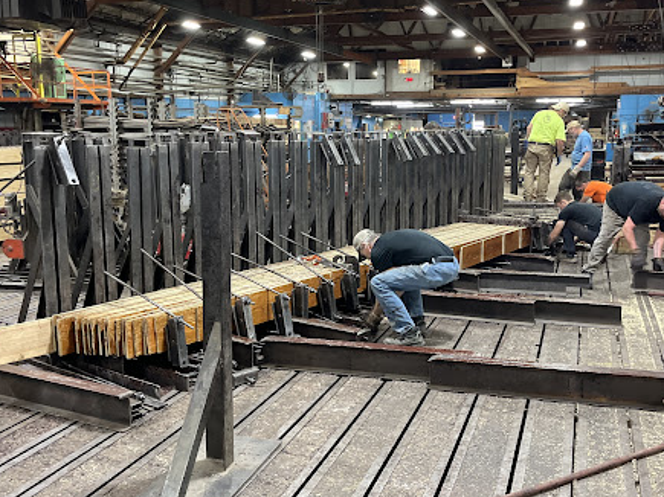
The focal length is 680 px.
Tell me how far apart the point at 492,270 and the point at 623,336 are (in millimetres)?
1989

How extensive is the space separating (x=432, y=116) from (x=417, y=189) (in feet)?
72.0

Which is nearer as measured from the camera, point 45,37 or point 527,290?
point 527,290

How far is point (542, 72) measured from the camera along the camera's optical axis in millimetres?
23754

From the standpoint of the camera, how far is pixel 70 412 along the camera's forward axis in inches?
169

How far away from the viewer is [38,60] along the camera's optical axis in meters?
14.1

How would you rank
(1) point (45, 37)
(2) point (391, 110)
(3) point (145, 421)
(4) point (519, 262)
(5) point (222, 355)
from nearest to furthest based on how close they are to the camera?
1. (5) point (222, 355)
2. (3) point (145, 421)
3. (4) point (519, 262)
4. (1) point (45, 37)
5. (2) point (391, 110)

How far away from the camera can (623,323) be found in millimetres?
6216

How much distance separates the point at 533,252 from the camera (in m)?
9.27

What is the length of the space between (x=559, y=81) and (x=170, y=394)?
72.7ft

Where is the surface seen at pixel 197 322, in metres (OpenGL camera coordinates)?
(-0.94, -0.52, -4.86)

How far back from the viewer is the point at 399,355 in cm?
490

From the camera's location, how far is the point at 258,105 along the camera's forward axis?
765 inches

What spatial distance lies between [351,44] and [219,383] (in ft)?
65.3

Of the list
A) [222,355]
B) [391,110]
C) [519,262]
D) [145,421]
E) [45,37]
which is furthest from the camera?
[391,110]

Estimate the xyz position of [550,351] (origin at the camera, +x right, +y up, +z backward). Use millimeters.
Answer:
(1772, -836, -5492)

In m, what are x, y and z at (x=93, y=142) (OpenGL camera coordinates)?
(-1.81, 0.81, -5.24)

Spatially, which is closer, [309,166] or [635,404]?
[635,404]

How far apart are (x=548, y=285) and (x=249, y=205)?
344 cm

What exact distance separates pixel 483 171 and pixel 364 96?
670 inches

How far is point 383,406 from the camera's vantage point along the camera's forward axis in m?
4.43

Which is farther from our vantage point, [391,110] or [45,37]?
[391,110]

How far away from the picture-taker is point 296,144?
671 centimetres
